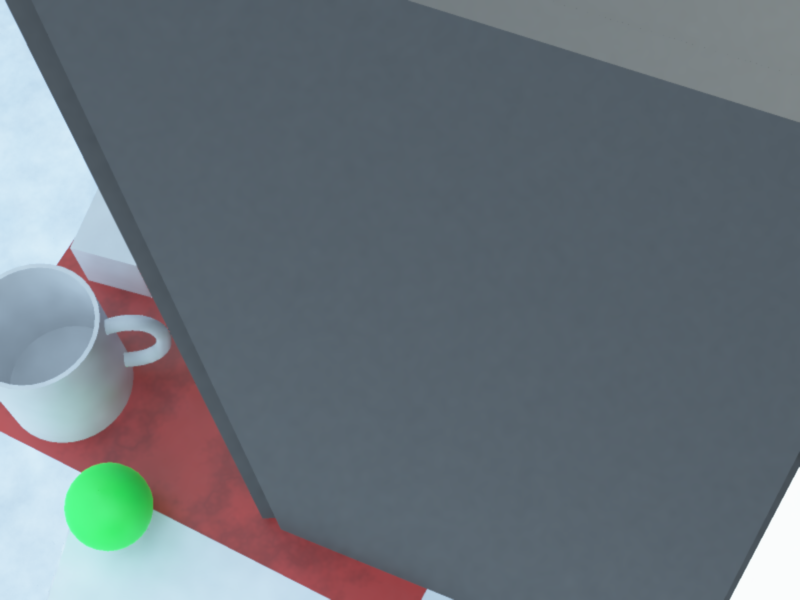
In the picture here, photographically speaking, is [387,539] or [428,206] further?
[387,539]

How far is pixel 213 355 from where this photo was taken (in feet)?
2.35

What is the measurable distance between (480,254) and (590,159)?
8.9 cm

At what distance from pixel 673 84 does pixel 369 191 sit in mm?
146

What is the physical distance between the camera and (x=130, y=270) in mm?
1030

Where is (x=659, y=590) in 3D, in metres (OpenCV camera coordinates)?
(0.130, 0.146, 0.751)

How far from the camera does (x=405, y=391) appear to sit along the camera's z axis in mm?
648

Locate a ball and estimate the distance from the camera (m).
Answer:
(108, 506), 0.940 m

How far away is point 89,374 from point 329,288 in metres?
0.42

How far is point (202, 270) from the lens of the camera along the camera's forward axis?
0.62 m

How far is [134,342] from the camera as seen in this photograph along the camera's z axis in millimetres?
1049

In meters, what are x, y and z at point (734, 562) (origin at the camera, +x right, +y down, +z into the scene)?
(0.149, 0.117, 0.666)

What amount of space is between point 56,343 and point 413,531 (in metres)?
0.34

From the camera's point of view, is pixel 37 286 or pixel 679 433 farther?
pixel 37 286

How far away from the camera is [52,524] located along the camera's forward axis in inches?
72.64

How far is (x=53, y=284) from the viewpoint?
0.99 m

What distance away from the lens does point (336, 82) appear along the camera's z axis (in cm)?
43.8

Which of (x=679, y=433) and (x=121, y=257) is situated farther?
(x=121, y=257)
